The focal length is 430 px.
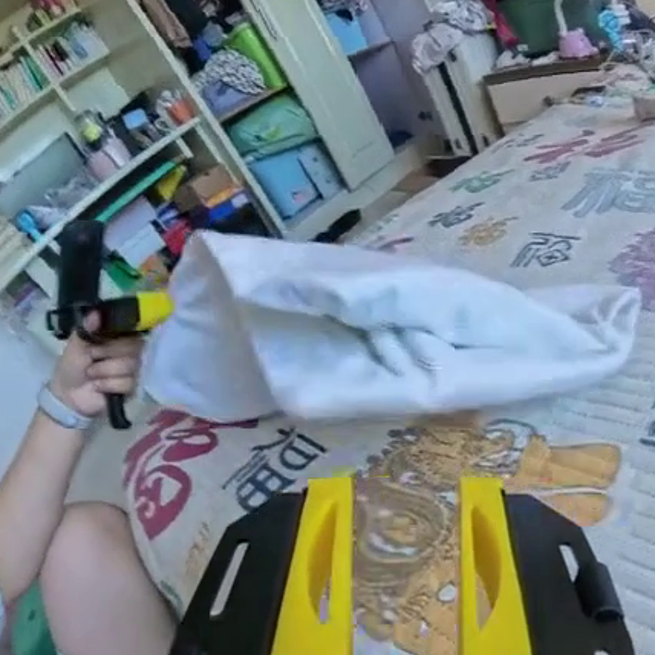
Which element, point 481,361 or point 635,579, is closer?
point 635,579

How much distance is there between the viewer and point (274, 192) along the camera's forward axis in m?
2.08

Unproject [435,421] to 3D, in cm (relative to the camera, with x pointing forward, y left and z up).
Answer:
(25.1, -6.5, -5.5)

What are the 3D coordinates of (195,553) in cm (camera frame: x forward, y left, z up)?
(27.8, 10.3, -15.5)

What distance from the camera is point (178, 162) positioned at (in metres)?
1.84

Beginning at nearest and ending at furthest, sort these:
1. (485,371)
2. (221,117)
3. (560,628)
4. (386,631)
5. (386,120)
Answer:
1. (560,628)
2. (386,631)
3. (485,371)
4. (221,117)
5. (386,120)

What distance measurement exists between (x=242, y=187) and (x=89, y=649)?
1.76m

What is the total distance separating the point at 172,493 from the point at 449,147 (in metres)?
1.92

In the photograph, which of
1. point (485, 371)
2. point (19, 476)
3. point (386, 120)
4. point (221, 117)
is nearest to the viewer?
point (485, 371)

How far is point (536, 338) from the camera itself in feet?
0.69

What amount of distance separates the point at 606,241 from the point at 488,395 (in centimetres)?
20.8

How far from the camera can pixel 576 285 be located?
0.858 feet

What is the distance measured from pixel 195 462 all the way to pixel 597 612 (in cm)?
34.6

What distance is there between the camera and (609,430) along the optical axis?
0.596 ft

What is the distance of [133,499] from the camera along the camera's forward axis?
1.237ft

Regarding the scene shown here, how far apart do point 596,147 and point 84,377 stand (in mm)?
655

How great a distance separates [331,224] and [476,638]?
2.13m

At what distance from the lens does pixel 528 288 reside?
0.31 meters

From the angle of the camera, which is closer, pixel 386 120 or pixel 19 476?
pixel 19 476

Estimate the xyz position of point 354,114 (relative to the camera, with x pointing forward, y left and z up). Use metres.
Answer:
(2.064, -0.092, 1.048)

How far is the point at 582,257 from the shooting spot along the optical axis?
30.5 centimetres

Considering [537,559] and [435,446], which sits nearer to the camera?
[537,559]

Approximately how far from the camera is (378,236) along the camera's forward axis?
57.2 cm
